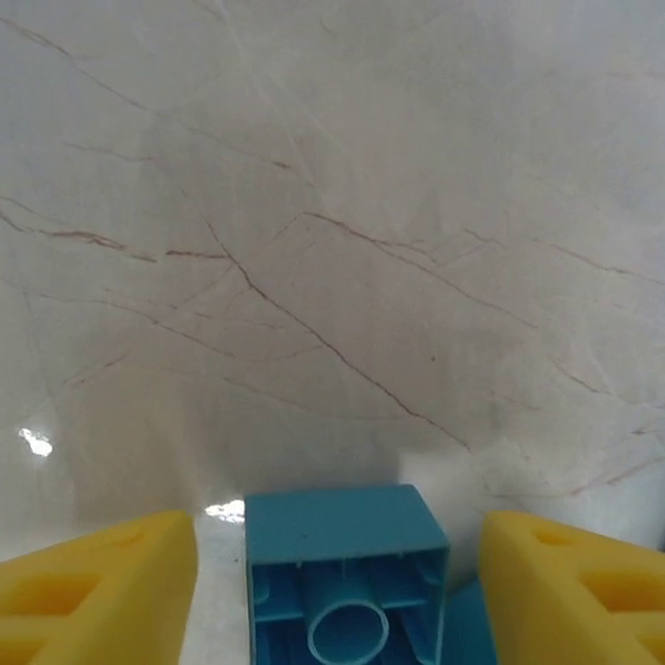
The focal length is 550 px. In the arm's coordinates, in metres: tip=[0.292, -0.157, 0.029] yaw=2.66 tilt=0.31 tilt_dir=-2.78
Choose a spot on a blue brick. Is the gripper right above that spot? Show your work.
Blue brick: pixel (344, 534)
Spot straight below the gripper: (337, 540)
Error right in the picture ≈ 0.000 m
Error up in the picture ≈ 0.004 m
Picture right, in the arm's axes = (cos(yaw), sin(yaw)) = (cos(2.66), sin(2.66)) = (-0.886, 0.463)
Picture up, in the arm's axes = (-sin(yaw), cos(yaw)) = (-0.463, -0.886)
Move = error right × picture right + error up × picture up = 0.000 × (-0.886, 0.463) + 0.004 × (-0.463, -0.886) = (-0.002, -0.004) m
Goal = tip + move = (0.292, -0.157) + (-0.002, -0.004) = (0.290, -0.161) m
Length of the move = √((-0.002)² + (-0.004)²) = 0.004 m
Lined up (within 0.02 m)? 0.004 < 0.02, so yes
